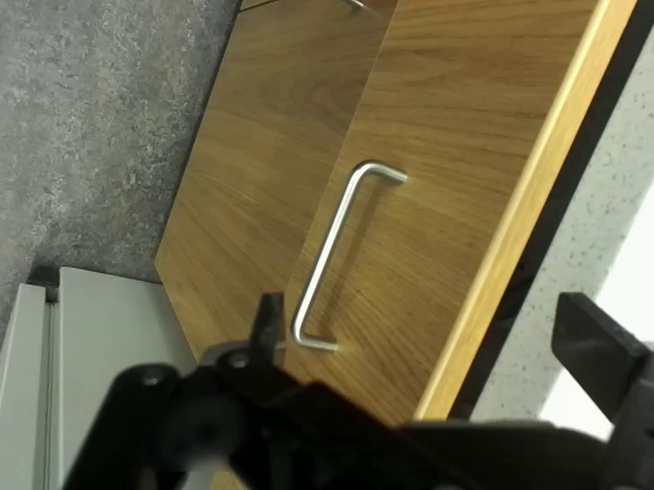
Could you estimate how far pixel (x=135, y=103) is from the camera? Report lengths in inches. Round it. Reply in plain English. The camera is separated from pixel (x=135, y=103) by 36 in.
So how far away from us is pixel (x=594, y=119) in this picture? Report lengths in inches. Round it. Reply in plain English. Relative to the camera, pixel (x=594, y=119) sits at a depth of 8 in.
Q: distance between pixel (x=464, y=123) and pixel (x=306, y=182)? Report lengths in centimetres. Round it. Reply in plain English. The direct distance between pixel (x=464, y=123) and pixel (x=306, y=182) works out to 23 cm.
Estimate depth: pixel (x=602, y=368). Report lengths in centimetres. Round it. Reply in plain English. Pixel (x=602, y=368) lies at roughly 13 cm from the camera.
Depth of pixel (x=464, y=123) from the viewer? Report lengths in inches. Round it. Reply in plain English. Relative to the camera, pixel (x=464, y=123) sits at a depth of 9 in.
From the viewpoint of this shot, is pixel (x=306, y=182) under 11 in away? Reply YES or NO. NO
